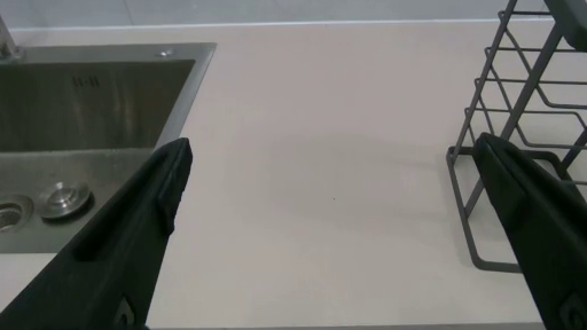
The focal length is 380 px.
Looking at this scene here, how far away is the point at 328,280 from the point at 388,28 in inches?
20.22

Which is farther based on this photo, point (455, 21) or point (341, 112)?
point (455, 21)

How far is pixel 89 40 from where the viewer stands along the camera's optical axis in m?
0.690

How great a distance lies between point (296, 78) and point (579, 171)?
0.365 m

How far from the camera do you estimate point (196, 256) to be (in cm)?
32.4

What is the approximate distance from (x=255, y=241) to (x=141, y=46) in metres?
0.477

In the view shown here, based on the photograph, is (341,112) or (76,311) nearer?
(76,311)

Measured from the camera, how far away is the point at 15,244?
1.145 ft

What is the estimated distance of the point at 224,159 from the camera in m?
0.416

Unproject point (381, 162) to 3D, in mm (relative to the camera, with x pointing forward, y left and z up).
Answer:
(400, -94, 3)

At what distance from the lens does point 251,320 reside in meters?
0.278

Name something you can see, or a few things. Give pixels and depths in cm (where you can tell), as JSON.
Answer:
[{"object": "sink", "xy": [69, 96], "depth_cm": 65.0}, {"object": "dark wire rack", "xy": [568, 132]}]

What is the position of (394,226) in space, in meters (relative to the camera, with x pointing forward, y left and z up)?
(0.336, -0.092, -0.056)

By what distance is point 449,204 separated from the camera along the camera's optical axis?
353mm

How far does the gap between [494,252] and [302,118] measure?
262 millimetres

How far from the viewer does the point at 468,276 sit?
0.295 m

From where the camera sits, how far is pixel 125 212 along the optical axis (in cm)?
9.3

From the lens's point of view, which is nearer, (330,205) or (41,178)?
(330,205)
